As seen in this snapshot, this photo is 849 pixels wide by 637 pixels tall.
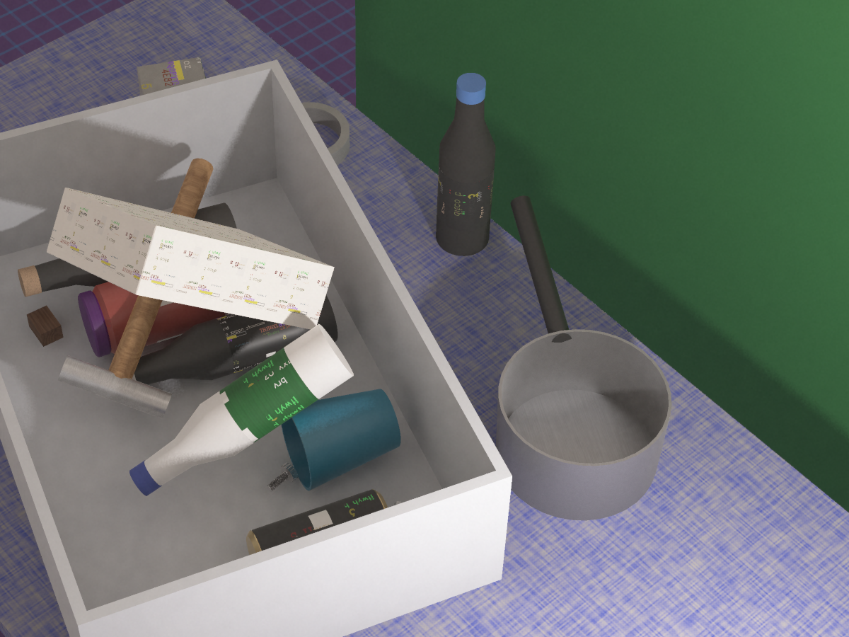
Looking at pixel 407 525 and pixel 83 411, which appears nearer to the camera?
pixel 407 525

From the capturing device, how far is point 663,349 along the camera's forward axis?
245.9cm

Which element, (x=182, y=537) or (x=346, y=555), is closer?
(x=346, y=555)

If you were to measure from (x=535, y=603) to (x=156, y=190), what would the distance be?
650 mm

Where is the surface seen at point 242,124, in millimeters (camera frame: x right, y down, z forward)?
(-201, -215, 2014)

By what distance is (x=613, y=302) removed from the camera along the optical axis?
8.193ft

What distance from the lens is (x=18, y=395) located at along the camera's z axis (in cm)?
188.3

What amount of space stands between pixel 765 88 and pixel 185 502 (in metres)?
0.791

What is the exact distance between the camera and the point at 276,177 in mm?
2097

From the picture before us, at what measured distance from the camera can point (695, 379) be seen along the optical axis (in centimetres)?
243.6

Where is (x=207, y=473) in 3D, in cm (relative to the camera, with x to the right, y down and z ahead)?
(-21.7, 15.5, 182.5)

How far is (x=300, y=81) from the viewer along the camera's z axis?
2210 mm

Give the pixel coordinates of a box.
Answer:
(188, 260)

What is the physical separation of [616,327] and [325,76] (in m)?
1.682

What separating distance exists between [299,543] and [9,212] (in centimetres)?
60.4

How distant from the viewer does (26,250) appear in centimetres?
201.5

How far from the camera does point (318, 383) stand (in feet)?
5.666

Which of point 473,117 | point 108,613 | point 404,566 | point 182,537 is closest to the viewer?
point 108,613

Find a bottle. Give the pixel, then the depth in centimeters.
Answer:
(223, 347), 186.4 centimeters
